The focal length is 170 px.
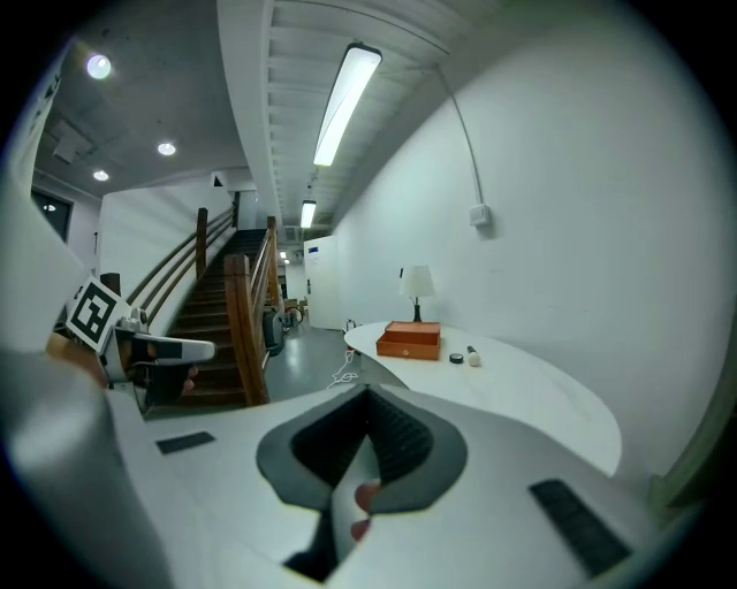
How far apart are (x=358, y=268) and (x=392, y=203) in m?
1.06

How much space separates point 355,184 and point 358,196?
282 millimetres

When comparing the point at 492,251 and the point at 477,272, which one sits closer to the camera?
the point at 492,251

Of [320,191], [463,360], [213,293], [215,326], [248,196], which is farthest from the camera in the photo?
[248,196]

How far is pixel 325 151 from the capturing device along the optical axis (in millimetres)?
1266

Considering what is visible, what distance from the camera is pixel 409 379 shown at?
19.04 inches

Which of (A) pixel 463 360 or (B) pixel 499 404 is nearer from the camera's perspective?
(B) pixel 499 404

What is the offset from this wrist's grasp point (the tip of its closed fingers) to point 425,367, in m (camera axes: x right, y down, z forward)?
(0.192, 0.185, 0.436)

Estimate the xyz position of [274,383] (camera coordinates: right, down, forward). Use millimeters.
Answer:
(-1065, 975, 1677)

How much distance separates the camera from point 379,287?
1809 millimetres

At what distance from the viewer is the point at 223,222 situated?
3.41 metres

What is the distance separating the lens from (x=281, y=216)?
125.91 inches

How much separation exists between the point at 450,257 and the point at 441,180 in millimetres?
493

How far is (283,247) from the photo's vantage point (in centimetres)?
470.6

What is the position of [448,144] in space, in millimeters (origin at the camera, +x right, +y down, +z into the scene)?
(473, -920, 795)

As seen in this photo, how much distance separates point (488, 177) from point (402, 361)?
36.43 inches

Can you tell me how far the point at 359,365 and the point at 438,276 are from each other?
1.55 meters

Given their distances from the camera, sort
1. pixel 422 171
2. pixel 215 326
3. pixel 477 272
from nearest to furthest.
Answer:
pixel 477 272 → pixel 422 171 → pixel 215 326

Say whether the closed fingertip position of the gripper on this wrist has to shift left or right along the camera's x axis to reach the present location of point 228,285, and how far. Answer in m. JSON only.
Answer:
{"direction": "left", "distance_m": 1.028}

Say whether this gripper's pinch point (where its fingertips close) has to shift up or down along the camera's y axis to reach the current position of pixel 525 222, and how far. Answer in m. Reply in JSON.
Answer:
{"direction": "up", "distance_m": 0.354}

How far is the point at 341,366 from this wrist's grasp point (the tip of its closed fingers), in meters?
2.18

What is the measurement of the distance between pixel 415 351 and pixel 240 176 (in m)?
5.82

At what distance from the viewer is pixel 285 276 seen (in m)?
4.84

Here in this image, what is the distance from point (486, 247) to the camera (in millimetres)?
724

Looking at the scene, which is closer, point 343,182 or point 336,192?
point 343,182

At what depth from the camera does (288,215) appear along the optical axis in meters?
3.40

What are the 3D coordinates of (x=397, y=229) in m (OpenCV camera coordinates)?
(0.235, -0.569, 1.407)
